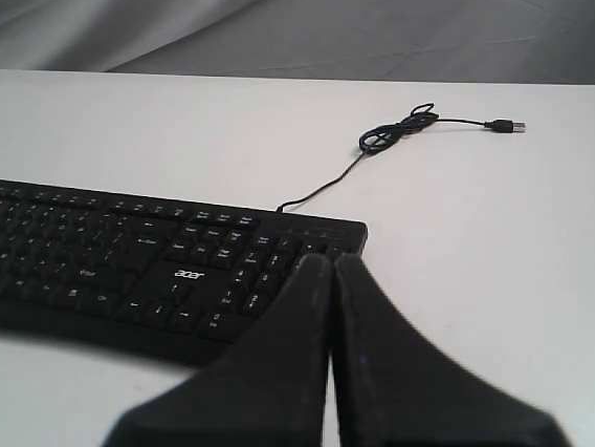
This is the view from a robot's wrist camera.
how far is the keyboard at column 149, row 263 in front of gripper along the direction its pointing About 0.234 m, forward only.
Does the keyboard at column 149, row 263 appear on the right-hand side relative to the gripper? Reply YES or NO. NO
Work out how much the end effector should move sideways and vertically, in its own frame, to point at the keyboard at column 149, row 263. Move 0.128 m left and 0.120 m down.
